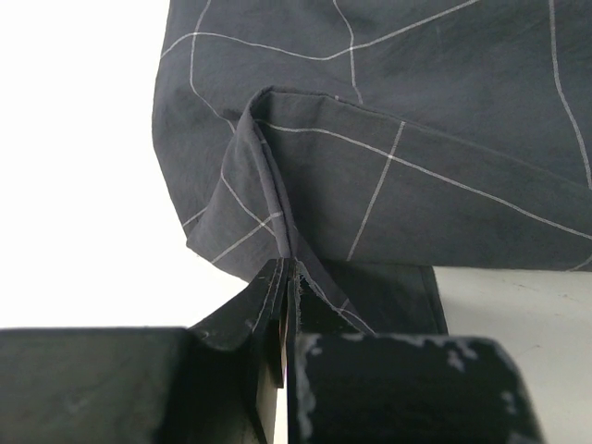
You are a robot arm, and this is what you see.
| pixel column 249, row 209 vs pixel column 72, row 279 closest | Pixel column 249, row 209 |
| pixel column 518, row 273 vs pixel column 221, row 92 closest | Pixel column 518, row 273 |
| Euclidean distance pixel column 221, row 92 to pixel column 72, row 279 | 204 mm |
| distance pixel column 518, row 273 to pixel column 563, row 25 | 112 mm |
